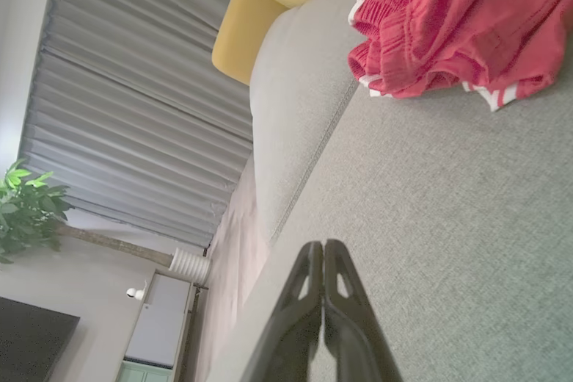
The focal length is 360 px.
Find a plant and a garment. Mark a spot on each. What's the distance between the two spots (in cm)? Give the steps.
Plant: pixel (19, 209), depth ≈ 292.5 cm
Garment: pixel (473, 9), depth ≈ 16.5 cm
Offset across the image ≈ 255.6 cm
Depth offset = 292.5 − 16.5 = 276.0 cm
Straight-line distance = √(offset across the image² + depth offset²) = √(255.6² + 276.0²) = 376.2 cm
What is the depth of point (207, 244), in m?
4.223
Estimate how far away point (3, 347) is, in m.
2.195
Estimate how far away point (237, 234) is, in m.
2.840
